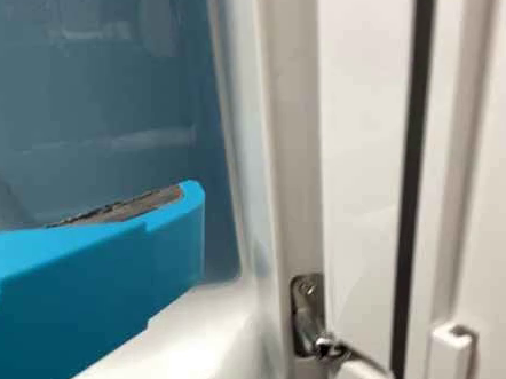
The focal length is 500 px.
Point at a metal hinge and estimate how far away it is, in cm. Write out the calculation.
Location: (316, 341)
Endpoints: (311, 274), (323, 359)
Span in the image = √((323 − 311)² + (359 − 274)²) = 86 px
Actual span ≈ 2.7 cm
Distance from the camera = focal length × actual span ÷ span in the image = 500 × 2.7 ÷ 86 = 15.7 cm
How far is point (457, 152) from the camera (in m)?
0.101
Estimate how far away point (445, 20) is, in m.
0.092
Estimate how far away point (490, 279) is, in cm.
10.8
